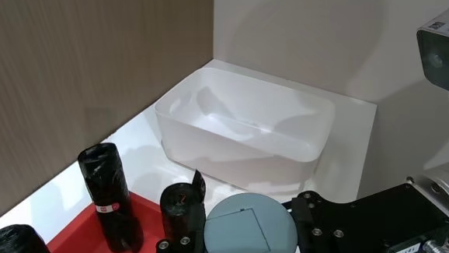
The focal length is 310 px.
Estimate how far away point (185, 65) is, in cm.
82.6
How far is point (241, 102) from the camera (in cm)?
67.3
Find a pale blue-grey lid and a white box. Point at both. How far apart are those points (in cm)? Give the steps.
Pale blue-grey lid: pixel (250, 230), depth ~ 16.6 cm
White box: pixel (254, 133), depth ~ 67.4 cm
Gap across the image ~ 3.6 cm
Depth gap = 67.4 - 16.6 = 50.8 cm
Distance = sqrt(gap across the image**2 + depth gap**2) = sqrt(3.6**2 + 50.8**2) = 50.9 cm
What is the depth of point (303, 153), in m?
0.63
